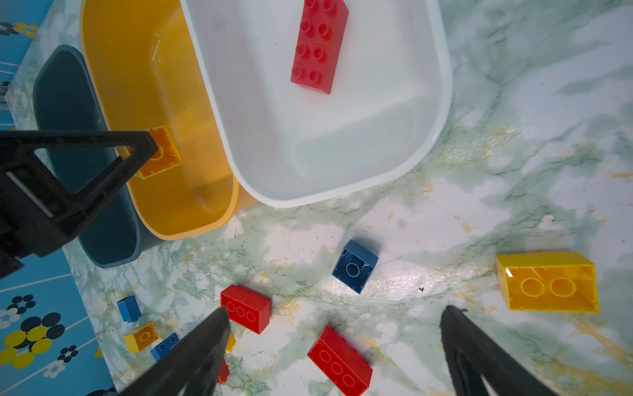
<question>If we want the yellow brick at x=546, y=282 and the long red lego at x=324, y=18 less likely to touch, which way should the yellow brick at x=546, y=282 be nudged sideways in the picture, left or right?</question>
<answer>right</answer>
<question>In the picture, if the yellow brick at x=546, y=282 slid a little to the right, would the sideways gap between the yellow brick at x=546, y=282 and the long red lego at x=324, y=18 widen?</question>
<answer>yes</answer>
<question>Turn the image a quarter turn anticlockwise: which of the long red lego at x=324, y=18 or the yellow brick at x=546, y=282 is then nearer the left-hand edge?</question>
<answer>the long red lego</answer>
